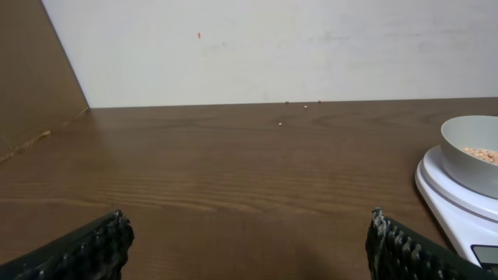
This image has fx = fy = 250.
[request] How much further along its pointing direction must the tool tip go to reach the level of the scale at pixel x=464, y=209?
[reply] approximately 13.4 centimetres
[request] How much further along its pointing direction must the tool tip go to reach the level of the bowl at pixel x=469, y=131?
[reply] approximately 21.8 centimetres
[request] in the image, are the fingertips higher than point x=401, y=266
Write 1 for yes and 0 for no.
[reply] 1
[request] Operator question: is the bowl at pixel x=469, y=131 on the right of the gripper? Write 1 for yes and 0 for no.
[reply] 1
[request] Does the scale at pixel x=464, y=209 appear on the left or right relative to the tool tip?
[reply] right
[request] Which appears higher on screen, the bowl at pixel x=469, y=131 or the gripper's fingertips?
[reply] the bowl at pixel x=469, y=131
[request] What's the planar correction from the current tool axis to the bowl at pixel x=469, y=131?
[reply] 27.6 centimetres to the right / 5.7 centimetres down
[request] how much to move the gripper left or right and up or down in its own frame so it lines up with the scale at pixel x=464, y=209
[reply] 22.4 centimetres to the right / 10.9 centimetres down
